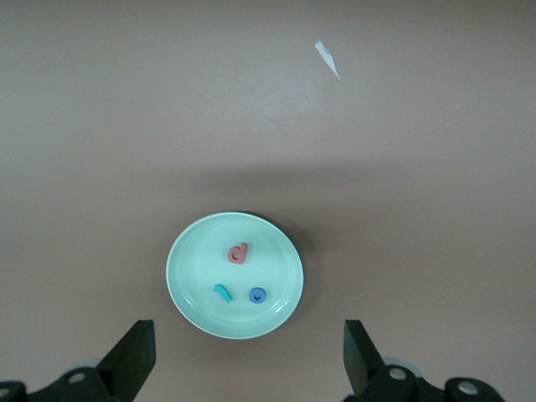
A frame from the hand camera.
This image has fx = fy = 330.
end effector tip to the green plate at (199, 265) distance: 33.9 cm
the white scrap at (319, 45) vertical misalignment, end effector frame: up 24.5 cm
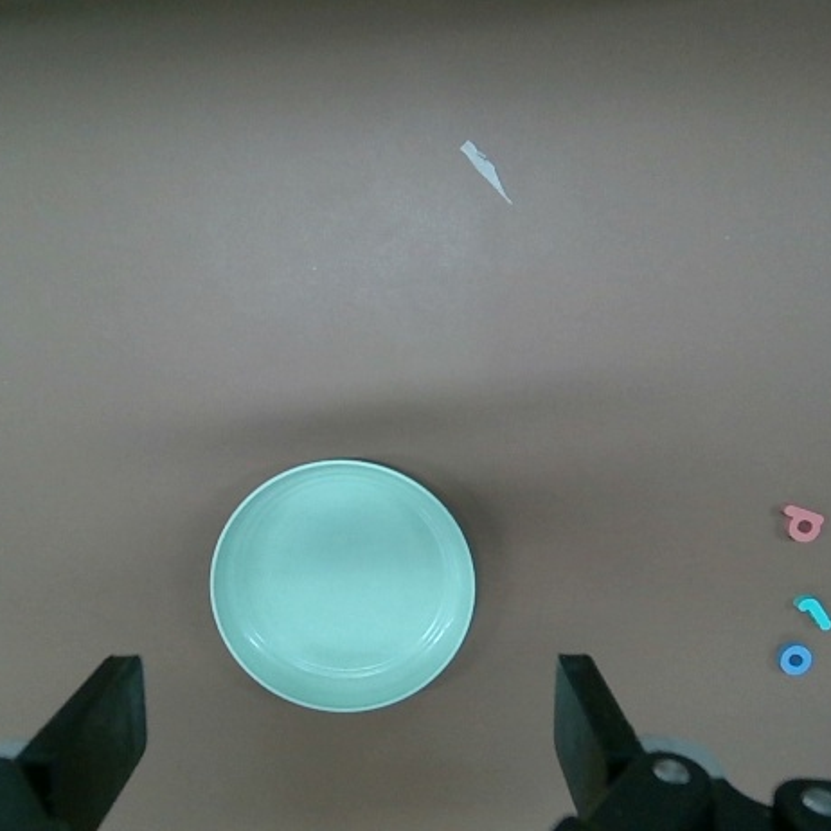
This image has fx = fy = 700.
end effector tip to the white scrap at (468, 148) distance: 42.6 cm
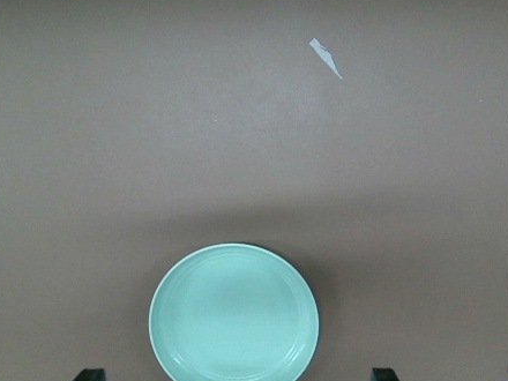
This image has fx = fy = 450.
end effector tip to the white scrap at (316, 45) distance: 42.6 cm
